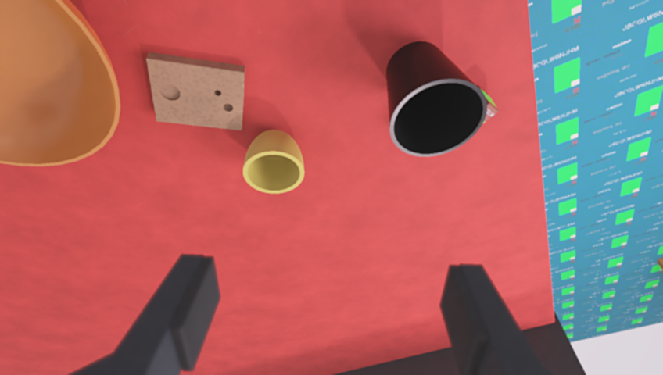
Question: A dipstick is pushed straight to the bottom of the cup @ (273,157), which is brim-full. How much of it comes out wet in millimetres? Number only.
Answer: 38

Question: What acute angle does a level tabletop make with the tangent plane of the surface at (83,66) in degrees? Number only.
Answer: 34

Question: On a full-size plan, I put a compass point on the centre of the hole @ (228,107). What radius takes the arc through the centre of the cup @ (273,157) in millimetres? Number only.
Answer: 68

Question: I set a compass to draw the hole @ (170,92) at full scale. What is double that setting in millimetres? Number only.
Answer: 17

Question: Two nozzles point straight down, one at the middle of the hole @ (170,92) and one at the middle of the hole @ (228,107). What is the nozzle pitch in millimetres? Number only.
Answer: 50

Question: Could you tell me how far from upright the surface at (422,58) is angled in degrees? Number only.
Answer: 8

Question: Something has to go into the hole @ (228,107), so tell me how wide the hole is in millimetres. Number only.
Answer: 9

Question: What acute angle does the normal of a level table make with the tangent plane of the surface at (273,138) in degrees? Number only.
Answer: 10

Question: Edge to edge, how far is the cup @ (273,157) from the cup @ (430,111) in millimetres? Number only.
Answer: 96

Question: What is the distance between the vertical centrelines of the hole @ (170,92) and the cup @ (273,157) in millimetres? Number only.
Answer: 112

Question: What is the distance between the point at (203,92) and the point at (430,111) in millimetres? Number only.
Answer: 203

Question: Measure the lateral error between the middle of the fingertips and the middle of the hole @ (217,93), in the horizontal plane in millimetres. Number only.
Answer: 137

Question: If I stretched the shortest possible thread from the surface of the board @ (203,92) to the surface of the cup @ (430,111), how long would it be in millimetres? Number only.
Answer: 123

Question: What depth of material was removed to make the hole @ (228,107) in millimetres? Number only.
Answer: 5

